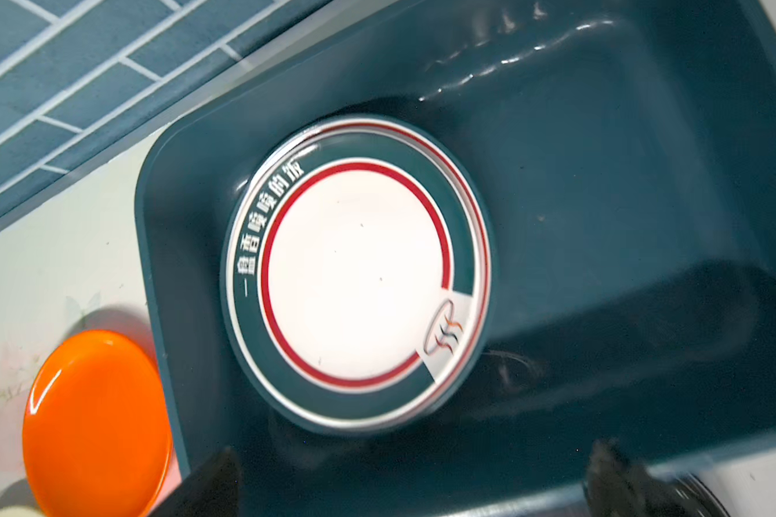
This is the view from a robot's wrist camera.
Question: After going 70 mm forward, am I still short of the dark teal plastic bin at pixel (685, 239)?
Answer: Yes

Question: How far do the fingertips need to slide left or right to match up with the dark teal plastic bin at pixel (685, 239), in mm?
Answer: right by 170

